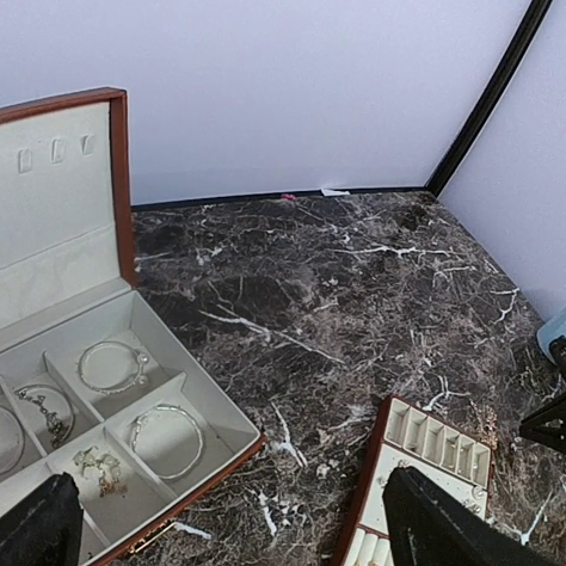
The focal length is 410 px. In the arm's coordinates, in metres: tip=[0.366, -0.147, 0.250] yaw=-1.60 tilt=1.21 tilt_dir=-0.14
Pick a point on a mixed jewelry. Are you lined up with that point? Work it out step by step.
Mixed jewelry: at (137, 357)
Spot straight below the gripper: (147, 563)
Offset right in the image ~ -0.026 m
Offset up in the image ~ 0.179 m
Image right, in the arm's axes = (cos(yaw), sin(yaw)) = (cos(-1.60), sin(-1.60)) = (-0.029, -1.000)
Image up, in the arm's axes = (-sin(yaw), cos(yaw)) = (1.000, -0.029)
Move = offset right * image right + offset up * image up = -0.026 * (-0.029, -1.000) + 0.179 * (1.000, -0.029) = (0.180, 0.021) m
Target = tip + move = (0.366, -0.147) + (0.180, 0.021) = (0.546, -0.126) m
Length of the move = sqrt(0.180**2 + 0.021**2) = 0.181 m
Lined up (within 0.02 m)? 0.181 >= 0.02, so no
